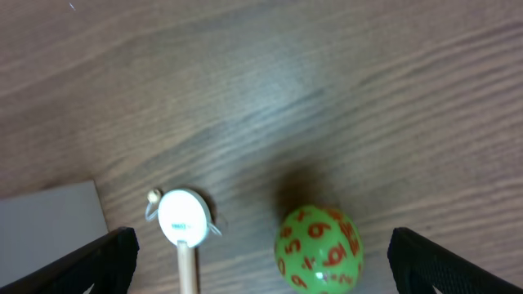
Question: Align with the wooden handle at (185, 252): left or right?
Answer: left

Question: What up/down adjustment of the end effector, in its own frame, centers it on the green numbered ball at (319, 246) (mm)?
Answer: 59 mm down

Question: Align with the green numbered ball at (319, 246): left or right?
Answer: right

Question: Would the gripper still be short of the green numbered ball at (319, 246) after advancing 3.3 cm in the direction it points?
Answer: yes

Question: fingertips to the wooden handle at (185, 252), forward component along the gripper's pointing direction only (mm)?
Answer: 98 mm

